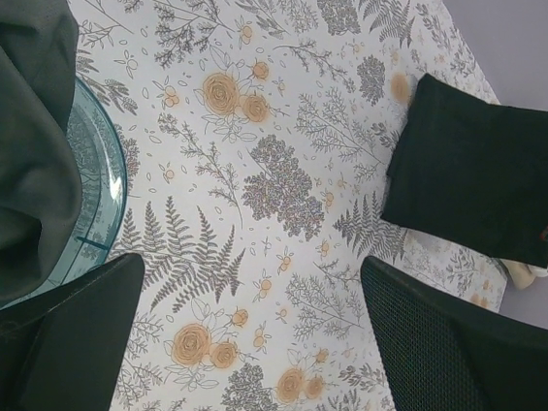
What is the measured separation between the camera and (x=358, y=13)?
47.7 cm

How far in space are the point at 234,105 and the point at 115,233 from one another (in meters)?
0.194

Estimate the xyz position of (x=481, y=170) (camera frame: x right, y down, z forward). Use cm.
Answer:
(27.0, -4.6, 51.1)

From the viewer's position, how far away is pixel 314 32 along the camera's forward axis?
1.417 ft

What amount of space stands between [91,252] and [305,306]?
27.8cm

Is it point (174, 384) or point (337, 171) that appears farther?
point (337, 171)

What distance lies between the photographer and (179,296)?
0.339m

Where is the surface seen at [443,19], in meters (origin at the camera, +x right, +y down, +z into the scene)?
(0.258, -0.282, 0.598)

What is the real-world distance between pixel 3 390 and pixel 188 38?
1.077ft

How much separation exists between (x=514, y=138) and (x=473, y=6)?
0.249m

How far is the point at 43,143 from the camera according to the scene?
0.194 metres

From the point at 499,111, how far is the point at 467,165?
0.279 ft

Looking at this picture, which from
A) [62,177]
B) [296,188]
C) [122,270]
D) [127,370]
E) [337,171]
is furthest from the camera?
[337,171]

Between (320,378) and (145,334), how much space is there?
239 mm

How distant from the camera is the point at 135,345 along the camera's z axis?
12.35 inches

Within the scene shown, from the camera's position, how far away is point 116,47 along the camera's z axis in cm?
29.9

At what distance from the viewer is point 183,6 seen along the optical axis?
1.094 feet

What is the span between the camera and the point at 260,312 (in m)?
0.397

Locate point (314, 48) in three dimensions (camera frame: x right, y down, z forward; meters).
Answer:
(0.045, -0.175, 0.433)

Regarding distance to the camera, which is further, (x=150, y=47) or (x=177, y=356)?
(x=177, y=356)

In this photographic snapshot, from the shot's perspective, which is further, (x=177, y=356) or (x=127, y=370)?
(x=177, y=356)

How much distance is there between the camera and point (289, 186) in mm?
417

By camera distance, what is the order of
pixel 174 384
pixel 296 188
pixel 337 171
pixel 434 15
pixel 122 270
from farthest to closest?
pixel 434 15 → pixel 337 171 → pixel 296 188 → pixel 174 384 → pixel 122 270
